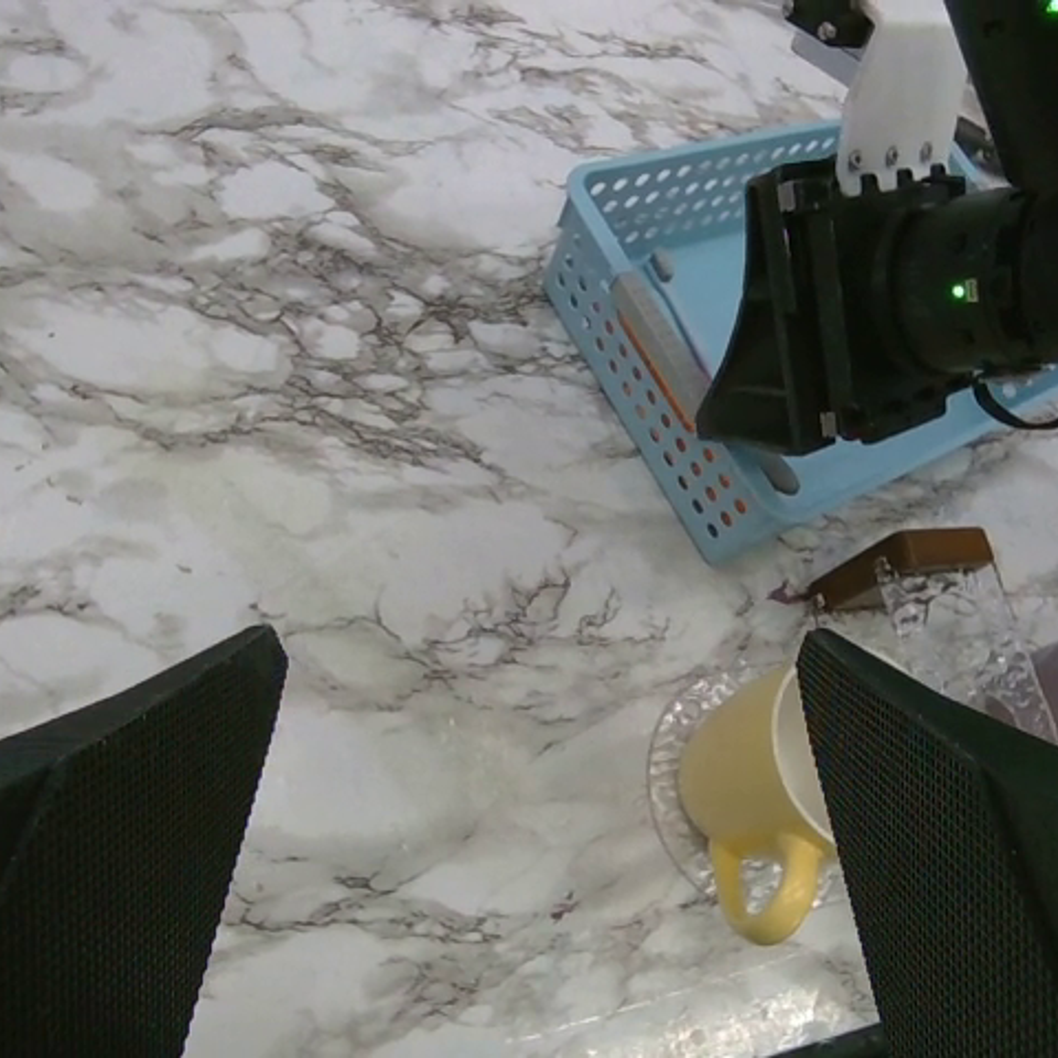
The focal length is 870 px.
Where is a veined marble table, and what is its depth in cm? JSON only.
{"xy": [197, 397], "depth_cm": 40.1}
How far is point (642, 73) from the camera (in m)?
0.608
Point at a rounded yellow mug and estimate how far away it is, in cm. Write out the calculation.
Pixel: (748, 772)
Edge pixels: (728, 700), (784, 940)
Size in the image = sqrt((784 - 728)^2 + (940 - 700)^2) = 246 px
True size ≈ 9.3 cm
Distance from the camera = focal length * true size / size in the image = 870 * 9.3 / 246 = 32.9 cm
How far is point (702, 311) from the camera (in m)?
0.527
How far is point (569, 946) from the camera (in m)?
0.362
